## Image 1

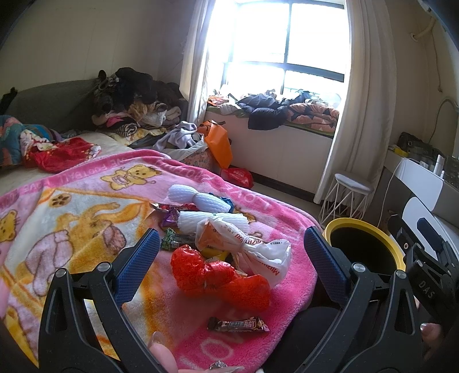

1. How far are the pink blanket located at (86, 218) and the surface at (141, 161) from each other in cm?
It's about 40.4 cm.
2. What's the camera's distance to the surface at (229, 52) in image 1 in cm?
Approximately 208.5 cm.
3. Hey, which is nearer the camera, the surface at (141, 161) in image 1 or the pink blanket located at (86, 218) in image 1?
The pink blanket located at (86, 218) in image 1 sits closer.
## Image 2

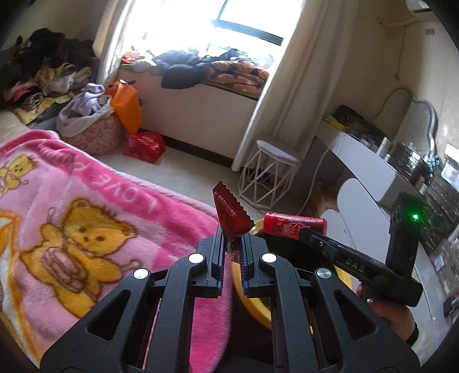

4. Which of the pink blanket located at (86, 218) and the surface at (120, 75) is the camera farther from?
The surface at (120, 75) is the more distant one.
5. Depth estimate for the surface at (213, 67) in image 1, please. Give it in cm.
That's 171.0 cm.
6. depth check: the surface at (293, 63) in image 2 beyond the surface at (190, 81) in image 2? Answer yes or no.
No
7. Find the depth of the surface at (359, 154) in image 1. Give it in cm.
I'd estimate 113.5 cm.
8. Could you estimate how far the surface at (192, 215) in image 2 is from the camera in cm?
Maybe 33.2 cm.
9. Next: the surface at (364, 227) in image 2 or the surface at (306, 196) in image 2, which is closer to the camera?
The surface at (364, 227) in image 2, by the look of it.
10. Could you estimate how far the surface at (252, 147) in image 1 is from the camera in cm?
Depth: 173.2 cm.
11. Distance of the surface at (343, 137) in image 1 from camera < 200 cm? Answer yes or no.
Yes
